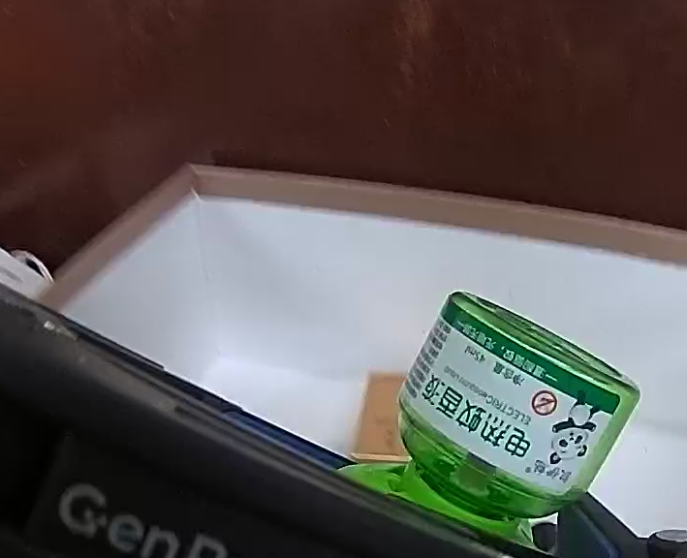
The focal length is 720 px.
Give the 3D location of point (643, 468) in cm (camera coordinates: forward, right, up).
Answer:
(32.9, 14.8, -9.3)

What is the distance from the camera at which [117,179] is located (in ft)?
1.302

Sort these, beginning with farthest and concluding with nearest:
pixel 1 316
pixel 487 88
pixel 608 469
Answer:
pixel 608 469, pixel 487 88, pixel 1 316

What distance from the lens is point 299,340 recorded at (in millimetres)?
390

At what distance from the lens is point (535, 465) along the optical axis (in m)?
0.118

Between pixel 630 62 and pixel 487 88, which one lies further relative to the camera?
pixel 487 88

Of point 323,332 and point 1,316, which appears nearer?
point 1,316

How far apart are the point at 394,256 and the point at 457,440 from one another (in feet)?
0.730

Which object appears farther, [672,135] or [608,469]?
[608,469]

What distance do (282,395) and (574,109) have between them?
21.1 cm

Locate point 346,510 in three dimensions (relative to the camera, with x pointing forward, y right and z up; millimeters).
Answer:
(64, 0, -21)

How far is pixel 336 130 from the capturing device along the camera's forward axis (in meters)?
0.337

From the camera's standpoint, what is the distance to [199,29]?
0.339 meters

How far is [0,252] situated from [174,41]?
0.506 feet

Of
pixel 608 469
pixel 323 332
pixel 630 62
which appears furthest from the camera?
pixel 323 332

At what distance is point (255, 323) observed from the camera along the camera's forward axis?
394 mm

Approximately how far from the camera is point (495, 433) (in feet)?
0.393

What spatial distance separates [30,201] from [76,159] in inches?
2.14

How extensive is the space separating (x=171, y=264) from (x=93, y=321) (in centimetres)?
6.4

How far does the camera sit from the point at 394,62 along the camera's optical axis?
12.32 inches

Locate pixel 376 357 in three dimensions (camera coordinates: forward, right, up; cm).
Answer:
(37.7, 1.7, -4.1)

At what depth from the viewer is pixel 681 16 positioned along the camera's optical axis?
0.849 ft

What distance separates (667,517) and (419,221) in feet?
0.597
